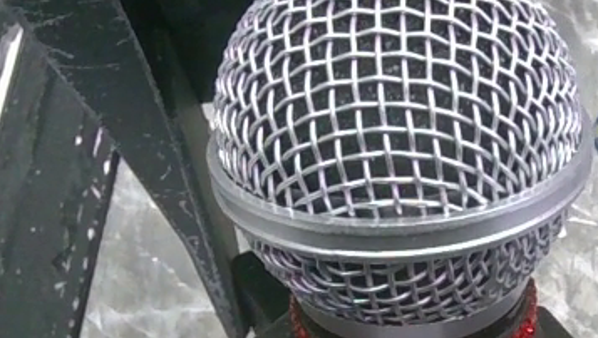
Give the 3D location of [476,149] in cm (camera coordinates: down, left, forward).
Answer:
(-0.2, -2.0, 8.1)

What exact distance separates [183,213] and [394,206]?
0.13 m

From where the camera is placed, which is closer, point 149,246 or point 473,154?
point 473,154

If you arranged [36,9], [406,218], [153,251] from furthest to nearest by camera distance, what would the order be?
[153,251] → [36,9] → [406,218]

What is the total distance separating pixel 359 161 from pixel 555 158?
0.02m

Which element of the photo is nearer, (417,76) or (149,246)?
(417,76)

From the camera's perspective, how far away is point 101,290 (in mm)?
419

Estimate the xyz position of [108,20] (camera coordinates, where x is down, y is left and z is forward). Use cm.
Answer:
(-3.0, 3.7, 16.1)

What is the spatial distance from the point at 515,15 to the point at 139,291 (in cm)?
35.7

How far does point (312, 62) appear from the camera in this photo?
85 mm

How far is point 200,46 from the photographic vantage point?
19.8 centimetres

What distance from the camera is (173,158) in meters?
0.19

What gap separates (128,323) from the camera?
41.4 centimetres

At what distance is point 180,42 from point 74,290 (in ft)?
0.85

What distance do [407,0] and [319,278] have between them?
1.37 inches

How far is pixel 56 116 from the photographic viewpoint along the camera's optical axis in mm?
437

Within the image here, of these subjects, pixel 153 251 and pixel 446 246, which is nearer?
pixel 446 246

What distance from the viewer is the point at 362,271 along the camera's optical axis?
0.08 meters

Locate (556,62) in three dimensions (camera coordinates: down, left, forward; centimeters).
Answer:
(-1.4, -3.3, 8.9)

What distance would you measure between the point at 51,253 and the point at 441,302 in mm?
367

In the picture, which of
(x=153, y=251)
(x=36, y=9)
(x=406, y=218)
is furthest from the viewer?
(x=153, y=251)

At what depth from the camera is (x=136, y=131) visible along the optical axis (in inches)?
7.30

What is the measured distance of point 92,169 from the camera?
43.1 centimetres
